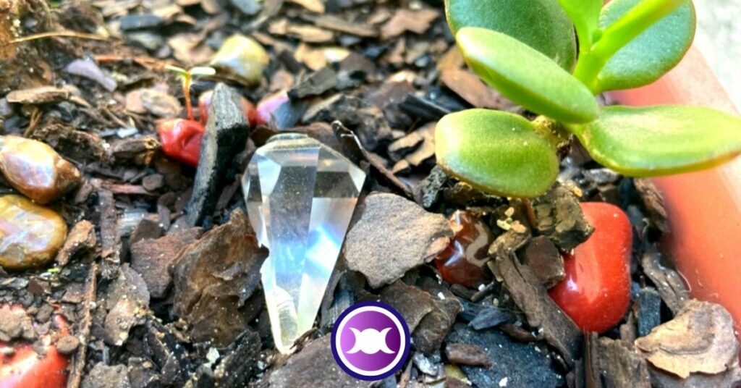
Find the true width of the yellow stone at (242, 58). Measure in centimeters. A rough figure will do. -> 1 centimeter
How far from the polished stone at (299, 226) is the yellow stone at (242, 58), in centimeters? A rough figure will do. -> 6 centimeters
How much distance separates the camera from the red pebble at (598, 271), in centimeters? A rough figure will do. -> 18 centimeters
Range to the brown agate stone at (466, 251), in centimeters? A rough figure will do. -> 18 centimeters
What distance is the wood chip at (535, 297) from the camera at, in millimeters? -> 177 millimeters
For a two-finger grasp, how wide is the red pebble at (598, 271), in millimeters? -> 12 millimeters
